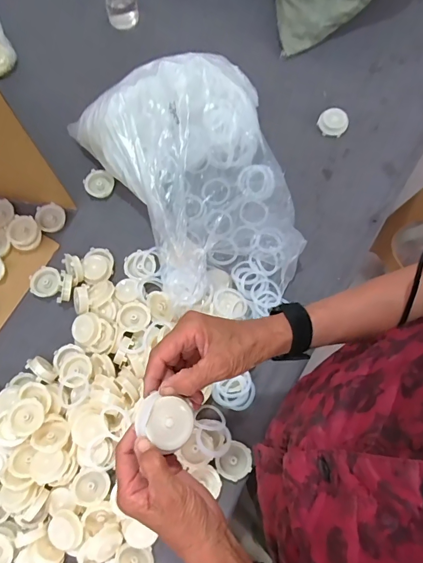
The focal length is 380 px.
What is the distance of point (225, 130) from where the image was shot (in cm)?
75.6

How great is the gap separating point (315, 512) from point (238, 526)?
1054 mm

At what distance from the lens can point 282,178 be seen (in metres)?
0.759

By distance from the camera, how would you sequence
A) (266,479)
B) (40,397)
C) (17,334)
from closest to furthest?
(266,479) < (40,397) < (17,334)

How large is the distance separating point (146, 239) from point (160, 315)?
0.149m

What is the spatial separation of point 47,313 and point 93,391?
0.197m

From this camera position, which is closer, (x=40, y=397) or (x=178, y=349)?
(x=178, y=349)

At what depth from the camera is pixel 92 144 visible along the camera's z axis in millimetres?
735

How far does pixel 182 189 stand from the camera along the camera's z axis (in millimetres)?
665

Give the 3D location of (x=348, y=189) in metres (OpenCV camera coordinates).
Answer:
(0.270, -0.177, 0.789)

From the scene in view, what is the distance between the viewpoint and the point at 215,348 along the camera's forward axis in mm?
352

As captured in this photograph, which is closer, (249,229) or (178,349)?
(178,349)

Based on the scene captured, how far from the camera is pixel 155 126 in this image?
2.213 feet

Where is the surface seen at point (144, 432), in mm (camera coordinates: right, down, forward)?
(-61, 138, 326)

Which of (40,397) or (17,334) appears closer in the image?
(40,397)

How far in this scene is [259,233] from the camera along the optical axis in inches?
29.46

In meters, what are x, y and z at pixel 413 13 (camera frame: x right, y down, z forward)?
(0.484, -0.639, 1.018)

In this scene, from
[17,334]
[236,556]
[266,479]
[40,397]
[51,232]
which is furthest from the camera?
[51,232]

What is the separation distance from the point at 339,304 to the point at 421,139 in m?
0.628

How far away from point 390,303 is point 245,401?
1.081 ft

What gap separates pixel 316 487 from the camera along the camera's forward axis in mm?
273

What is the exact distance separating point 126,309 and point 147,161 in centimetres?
25.4

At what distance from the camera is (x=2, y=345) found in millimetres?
657
